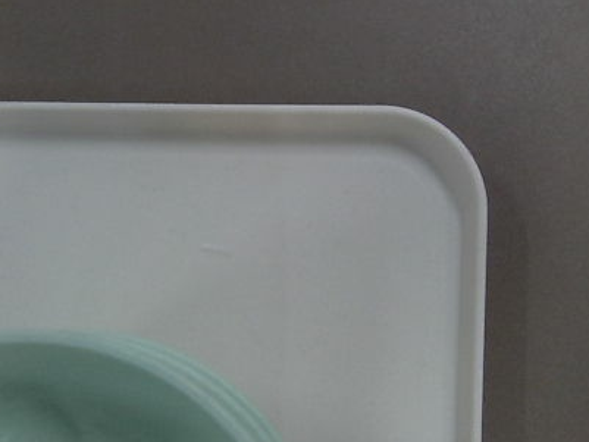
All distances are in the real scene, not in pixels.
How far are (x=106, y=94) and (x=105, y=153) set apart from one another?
0.022m

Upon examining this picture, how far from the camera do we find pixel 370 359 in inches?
9.10

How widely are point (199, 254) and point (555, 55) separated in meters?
0.141

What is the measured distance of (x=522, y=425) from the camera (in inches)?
8.95

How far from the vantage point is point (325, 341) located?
0.233 m

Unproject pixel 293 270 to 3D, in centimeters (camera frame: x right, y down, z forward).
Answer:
(-0.1, 1.8, 23.7)

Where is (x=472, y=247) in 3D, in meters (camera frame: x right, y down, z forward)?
(0.059, 0.009, 0.229)

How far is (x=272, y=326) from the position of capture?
23.5 centimetres

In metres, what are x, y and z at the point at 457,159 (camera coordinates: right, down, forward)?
(0.054, -0.020, 0.230)

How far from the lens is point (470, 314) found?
22.8cm

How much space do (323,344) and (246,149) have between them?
7.4 cm

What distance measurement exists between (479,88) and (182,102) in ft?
0.343

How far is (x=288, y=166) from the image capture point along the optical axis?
24.2 centimetres

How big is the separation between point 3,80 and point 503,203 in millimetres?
187

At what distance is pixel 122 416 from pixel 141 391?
1.1 cm

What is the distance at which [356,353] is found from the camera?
0.760 feet

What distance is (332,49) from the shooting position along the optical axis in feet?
0.811

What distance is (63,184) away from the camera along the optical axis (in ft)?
0.810
